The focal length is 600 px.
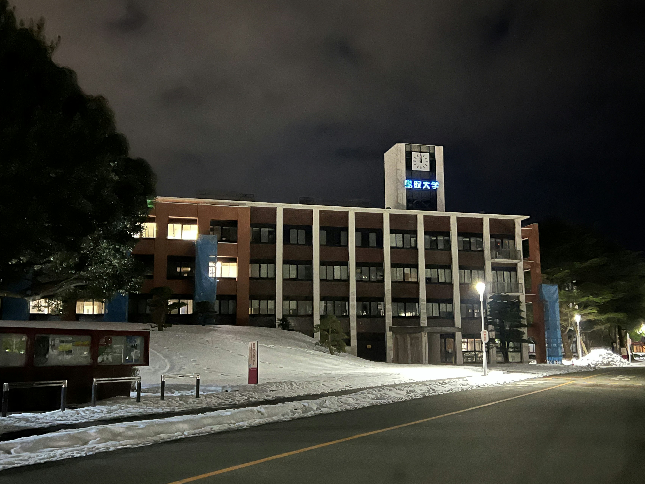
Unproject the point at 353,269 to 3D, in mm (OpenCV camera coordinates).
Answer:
(2872, 2568, 56814)

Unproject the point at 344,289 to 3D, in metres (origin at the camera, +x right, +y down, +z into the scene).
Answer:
(2.09, 4.43, 56.65)

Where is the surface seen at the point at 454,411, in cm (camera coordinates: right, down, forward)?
(348, 448, 1606)

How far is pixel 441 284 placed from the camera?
196 feet

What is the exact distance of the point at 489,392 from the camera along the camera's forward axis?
22.7 metres

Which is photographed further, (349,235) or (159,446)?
(349,235)

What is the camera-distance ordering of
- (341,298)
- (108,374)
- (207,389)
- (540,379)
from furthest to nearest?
(341,298) → (540,379) → (207,389) → (108,374)

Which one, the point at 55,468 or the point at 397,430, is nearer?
the point at 55,468

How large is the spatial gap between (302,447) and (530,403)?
34.9 feet

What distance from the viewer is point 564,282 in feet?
233

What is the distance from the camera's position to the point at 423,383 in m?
24.9

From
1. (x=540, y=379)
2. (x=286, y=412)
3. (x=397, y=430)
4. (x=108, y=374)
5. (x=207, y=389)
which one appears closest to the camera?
(x=397, y=430)

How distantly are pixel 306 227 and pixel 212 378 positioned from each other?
99.9ft

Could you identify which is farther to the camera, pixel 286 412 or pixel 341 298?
pixel 341 298

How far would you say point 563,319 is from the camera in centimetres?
6982

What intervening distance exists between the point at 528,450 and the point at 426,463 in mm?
2216

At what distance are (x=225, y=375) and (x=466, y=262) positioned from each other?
36.9 m

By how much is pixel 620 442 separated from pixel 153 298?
3653cm

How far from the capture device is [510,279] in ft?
206

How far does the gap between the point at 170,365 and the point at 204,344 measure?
688cm

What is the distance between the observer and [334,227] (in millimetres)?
57807

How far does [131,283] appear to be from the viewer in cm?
2992

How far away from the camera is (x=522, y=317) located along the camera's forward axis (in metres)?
56.6
